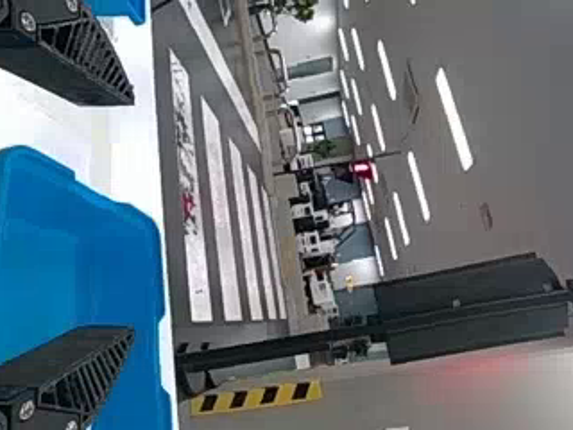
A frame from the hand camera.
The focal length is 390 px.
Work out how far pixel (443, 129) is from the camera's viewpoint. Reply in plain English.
Pixel (443, 129) lies at roughly 4.96m from the camera.
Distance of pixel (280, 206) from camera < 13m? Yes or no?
Yes
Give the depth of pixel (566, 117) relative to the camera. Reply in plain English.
The camera sees pixel (566, 117) at a depth of 2.68m.
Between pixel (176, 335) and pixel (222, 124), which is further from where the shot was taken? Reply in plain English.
Of pixel (222, 124) and pixel (176, 335), the more distant from the viewpoint is pixel (222, 124).
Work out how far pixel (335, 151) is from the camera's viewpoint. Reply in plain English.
Seen from the camera, pixel (335, 151) lies at a depth of 7.49m.
